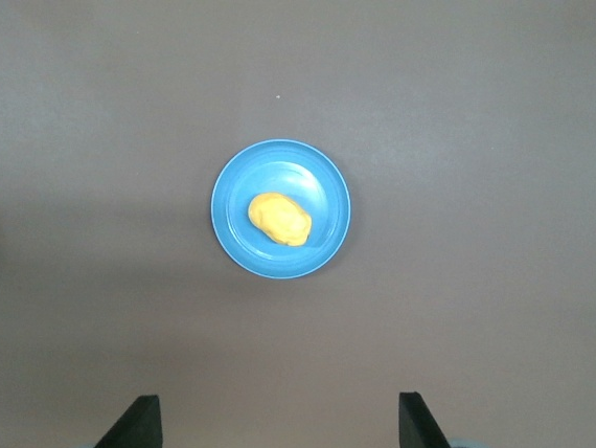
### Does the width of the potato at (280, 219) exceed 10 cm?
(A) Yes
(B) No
(B) No

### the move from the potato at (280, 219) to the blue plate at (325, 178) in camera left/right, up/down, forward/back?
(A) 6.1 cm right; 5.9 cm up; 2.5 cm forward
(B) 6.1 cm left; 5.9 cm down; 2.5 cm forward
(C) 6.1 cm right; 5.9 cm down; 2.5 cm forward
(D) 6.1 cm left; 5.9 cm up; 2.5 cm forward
(A) 6.1 cm right; 5.9 cm up; 2.5 cm forward

